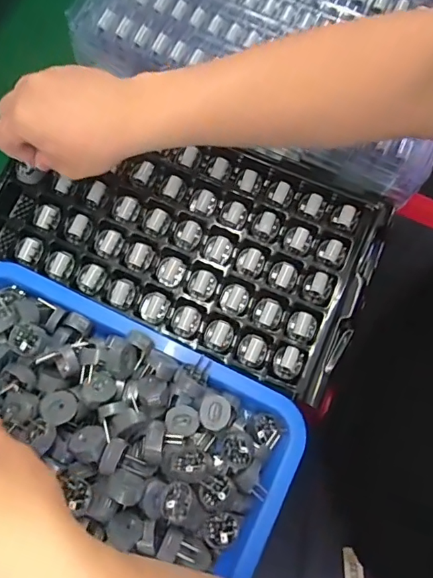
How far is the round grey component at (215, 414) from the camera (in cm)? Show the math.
Endpoints: (214, 393), (214, 431)
Actual size ≈ 3.2 cm
Size in pixels = 431 - 393 = 38 px
Focal length ≈ 470 px
Depth = focal length × actual size / size in pixels = 470 × 3.2 / 38 = 39.6 cm
